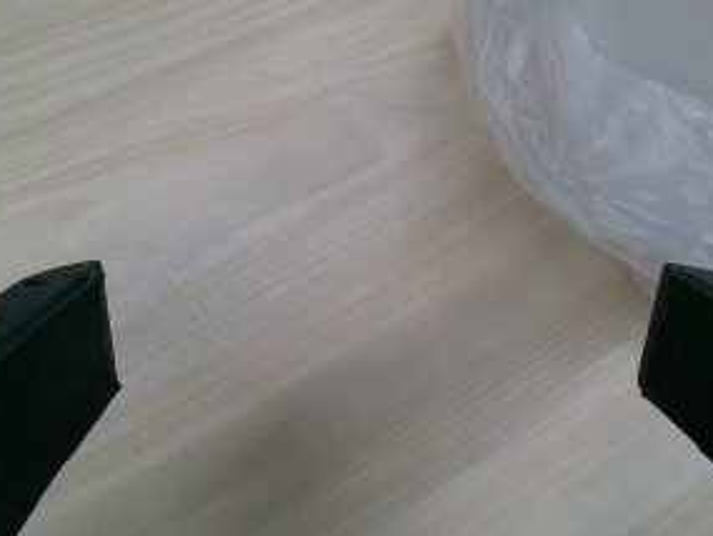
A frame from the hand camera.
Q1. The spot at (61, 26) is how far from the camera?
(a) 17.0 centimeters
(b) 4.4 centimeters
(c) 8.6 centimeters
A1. a

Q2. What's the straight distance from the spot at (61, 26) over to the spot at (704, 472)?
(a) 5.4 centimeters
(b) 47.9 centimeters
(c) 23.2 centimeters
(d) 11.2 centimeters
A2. c

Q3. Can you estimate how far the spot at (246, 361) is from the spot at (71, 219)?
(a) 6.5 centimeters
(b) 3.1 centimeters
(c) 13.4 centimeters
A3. a

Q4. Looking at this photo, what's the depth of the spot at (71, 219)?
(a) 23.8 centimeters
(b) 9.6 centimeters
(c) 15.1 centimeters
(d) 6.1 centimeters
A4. c

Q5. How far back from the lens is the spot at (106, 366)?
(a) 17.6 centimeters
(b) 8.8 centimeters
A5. b

